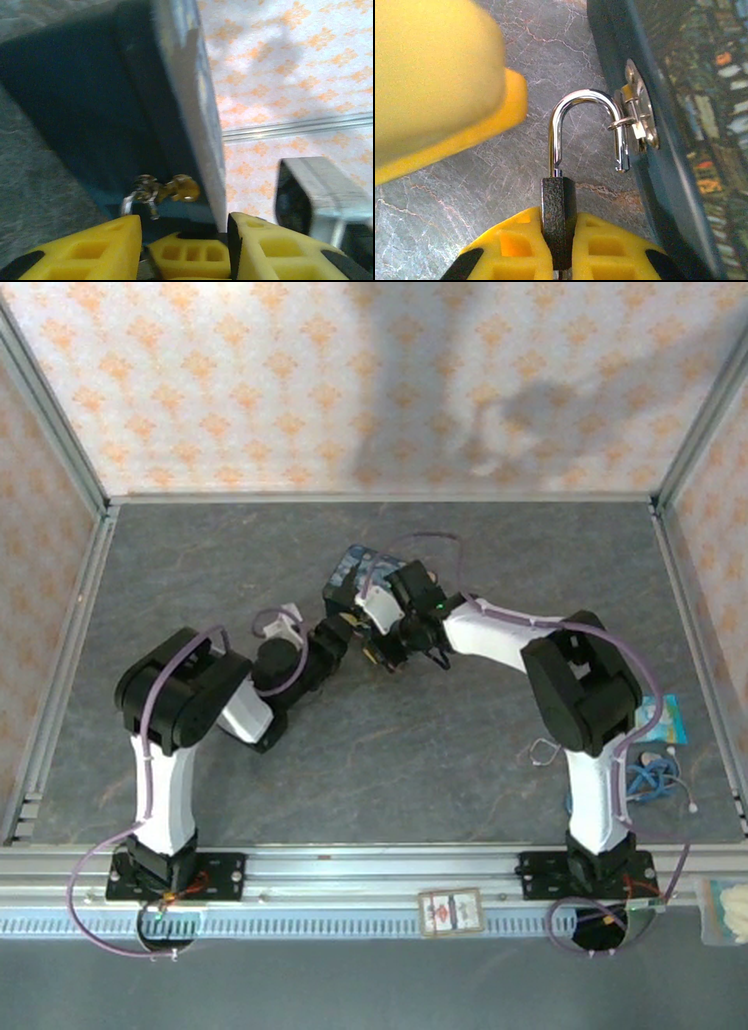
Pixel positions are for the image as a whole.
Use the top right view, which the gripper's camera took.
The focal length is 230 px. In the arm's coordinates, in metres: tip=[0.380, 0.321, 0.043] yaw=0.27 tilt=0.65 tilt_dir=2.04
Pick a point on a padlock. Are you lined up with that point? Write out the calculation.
Padlock: at (558, 211)
Spot straight below the gripper: (565, 223)
Error right in the image ≈ 0.001 m
Error up in the image ≈ 0.007 m
Image right, in the arm's axes = (cos(yaw), sin(yaw)) = (cos(0.27), sin(0.27)) = (0.964, 0.267)
Image up, in the arm's axes = (-sin(yaw), cos(yaw)) = (-0.267, 0.964)
Move = error right × image right + error up × image up = 0.001 × (0.964, 0.267) + 0.007 × (-0.267, 0.964) = (-0.001, 0.007) m
Target = tip + move = (0.380, 0.321) + (-0.001, 0.007) = (0.379, 0.328) m
Length of the move = √((-0.001)² + 0.007²) = 0.007 m
Lined up (within 0.02 m)? 0.007 < 0.02, so yes
